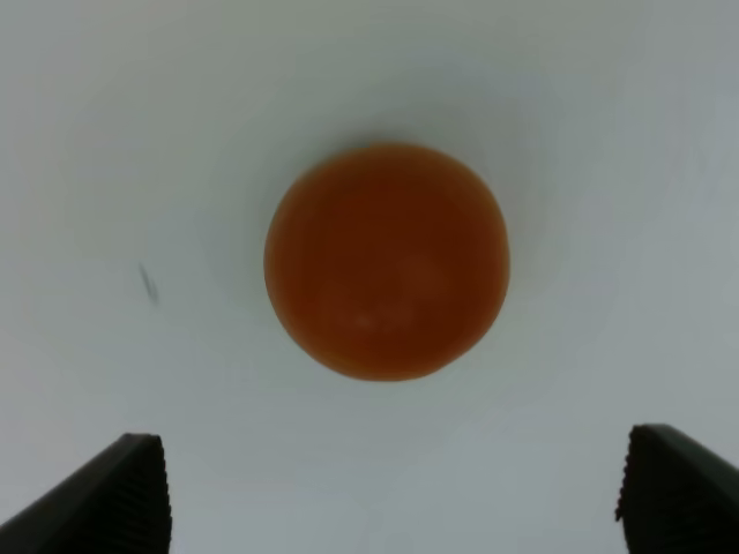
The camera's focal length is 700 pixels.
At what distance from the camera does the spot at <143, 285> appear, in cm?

22.6 centimetres.

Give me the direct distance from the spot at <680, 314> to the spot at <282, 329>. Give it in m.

0.128 metres.

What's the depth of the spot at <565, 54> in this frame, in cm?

21.3 centimetres.

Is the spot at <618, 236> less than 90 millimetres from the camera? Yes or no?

No.

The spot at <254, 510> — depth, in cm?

23.9 centimetres.

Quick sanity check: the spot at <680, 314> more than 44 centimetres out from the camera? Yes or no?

No.

